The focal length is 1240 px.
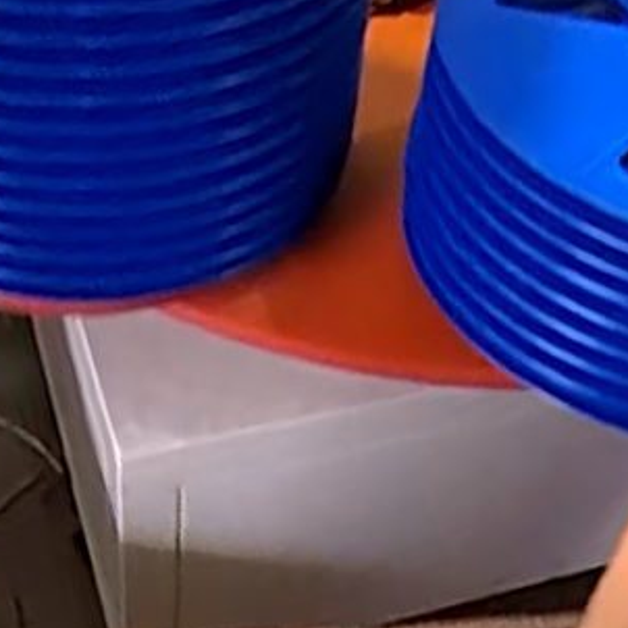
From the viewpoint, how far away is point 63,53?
559 millimetres

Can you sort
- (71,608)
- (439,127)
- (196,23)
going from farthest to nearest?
(71,608) → (439,127) → (196,23)

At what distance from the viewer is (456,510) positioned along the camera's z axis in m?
0.922

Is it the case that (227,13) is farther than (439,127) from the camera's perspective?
No

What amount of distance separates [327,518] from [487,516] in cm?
14.5

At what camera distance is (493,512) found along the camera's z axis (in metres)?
0.947

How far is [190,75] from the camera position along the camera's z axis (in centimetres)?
58.9

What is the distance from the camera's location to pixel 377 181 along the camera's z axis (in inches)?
31.16

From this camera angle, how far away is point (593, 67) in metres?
0.642

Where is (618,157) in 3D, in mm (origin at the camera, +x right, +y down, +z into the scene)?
(145, -75, 585)

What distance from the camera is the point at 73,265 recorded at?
0.657 m

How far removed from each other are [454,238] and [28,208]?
22.2 cm

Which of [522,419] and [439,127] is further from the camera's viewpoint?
[522,419]

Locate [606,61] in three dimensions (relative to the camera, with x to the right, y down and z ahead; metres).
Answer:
(0.154, -0.133, 0.647)

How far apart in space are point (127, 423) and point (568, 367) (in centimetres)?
28.5

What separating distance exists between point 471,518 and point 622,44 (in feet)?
1.353

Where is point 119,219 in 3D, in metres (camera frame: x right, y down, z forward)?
(-0.101, -0.049, 0.641)

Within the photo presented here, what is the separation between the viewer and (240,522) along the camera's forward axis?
0.843m

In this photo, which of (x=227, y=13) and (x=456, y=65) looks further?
(x=456, y=65)

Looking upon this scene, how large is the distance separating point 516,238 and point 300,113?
0.438ft

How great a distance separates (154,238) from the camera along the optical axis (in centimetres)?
65.5

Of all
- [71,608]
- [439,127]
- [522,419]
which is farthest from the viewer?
[71,608]

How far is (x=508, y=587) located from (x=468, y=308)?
17.92 inches
